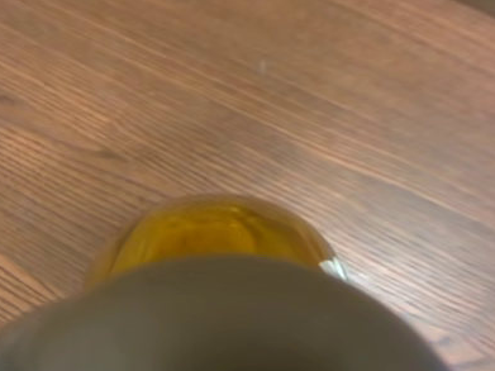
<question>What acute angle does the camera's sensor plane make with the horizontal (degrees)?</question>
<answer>about 11 degrees</answer>
